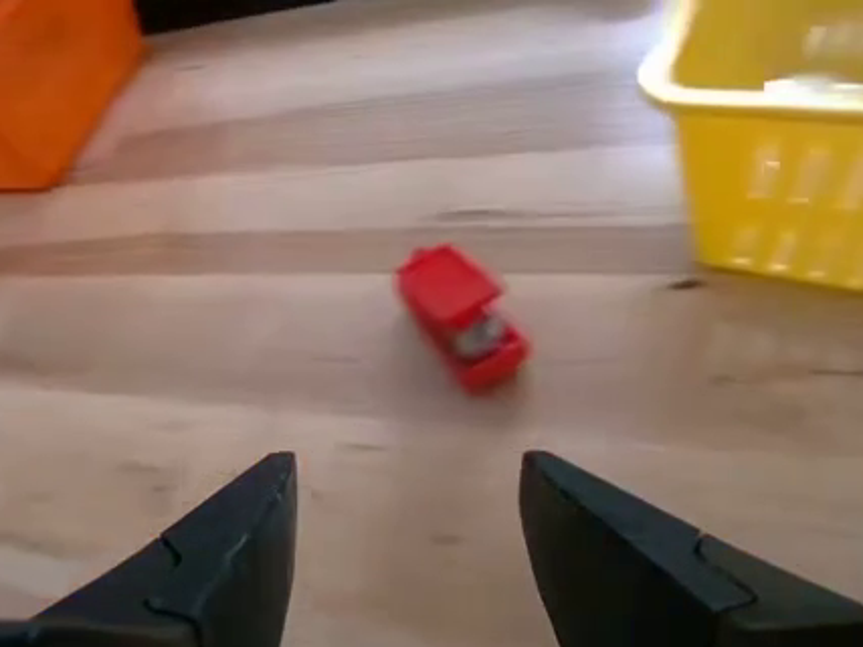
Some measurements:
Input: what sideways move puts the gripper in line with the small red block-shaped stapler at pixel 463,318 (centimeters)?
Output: Just about 1.2 cm to the right.
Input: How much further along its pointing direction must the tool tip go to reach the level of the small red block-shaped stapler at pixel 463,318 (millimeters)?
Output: Estimated 38 mm.
